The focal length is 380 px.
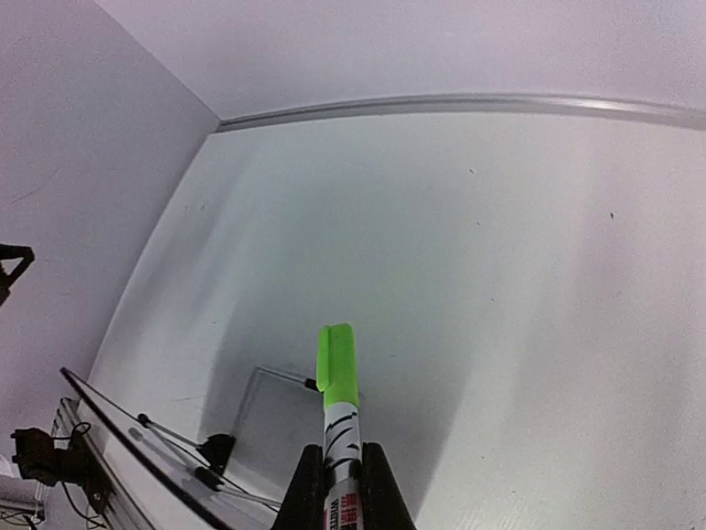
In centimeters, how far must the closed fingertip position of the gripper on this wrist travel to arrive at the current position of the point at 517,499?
25.9

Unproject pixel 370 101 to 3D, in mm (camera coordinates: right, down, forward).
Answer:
(42, -274, 589)

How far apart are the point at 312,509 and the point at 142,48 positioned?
0.90m

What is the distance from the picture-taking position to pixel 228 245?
1.923ft

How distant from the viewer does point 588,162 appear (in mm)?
346

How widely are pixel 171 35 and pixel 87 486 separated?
0.86m

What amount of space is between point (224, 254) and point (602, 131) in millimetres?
557

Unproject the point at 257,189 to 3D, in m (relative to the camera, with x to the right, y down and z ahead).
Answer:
(-0.145, -0.129, 0.614)

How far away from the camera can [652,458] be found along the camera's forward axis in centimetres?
21.0

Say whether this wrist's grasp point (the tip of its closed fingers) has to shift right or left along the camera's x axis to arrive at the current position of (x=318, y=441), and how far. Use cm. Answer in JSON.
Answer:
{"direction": "left", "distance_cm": 3.0}

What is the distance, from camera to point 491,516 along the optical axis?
0.26 m

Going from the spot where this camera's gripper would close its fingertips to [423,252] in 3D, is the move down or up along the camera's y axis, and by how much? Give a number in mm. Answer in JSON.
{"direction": "up", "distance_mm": 67}

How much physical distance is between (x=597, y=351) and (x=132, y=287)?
789 millimetres

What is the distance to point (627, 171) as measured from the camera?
318 millimetres

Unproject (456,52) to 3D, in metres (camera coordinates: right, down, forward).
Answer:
(0.147, -0.282, 0.433)

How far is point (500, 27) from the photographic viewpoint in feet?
1.20

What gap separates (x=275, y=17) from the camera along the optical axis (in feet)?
1.60

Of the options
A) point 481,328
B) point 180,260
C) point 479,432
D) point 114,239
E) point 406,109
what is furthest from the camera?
point 114,239

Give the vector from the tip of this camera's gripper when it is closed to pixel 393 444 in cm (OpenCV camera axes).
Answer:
(4.4, 11.7, 23.7)

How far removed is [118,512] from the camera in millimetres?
452

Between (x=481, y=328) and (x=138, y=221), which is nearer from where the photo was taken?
(x=481, y=328)

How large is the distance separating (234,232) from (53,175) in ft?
1.33

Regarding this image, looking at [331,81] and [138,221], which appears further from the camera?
[138,221]

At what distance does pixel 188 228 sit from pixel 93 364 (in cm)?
38.8

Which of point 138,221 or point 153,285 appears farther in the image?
point 138,221

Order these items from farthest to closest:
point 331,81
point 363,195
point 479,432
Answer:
point 331,81 > point 363,195 > point 479,432

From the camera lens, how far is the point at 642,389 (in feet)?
0.78
